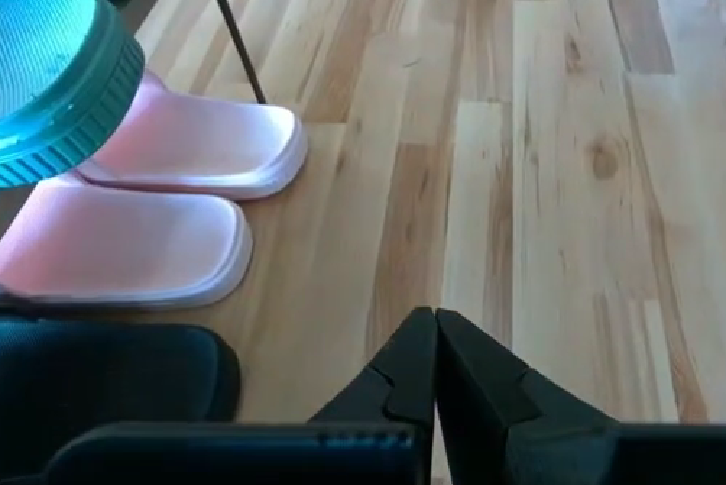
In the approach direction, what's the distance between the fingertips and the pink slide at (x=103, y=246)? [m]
About 0.191 meters, forward only.
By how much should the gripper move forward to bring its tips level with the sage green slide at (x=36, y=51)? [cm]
Looks like 6.5 centimeters.
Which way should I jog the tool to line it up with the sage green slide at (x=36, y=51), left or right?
Left, as far as I can tell.
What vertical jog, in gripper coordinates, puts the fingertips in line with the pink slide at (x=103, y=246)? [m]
It's 0.047 meters down in the gripper's frame.
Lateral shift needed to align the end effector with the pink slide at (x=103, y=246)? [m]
Estimate: 0.205 meters left.
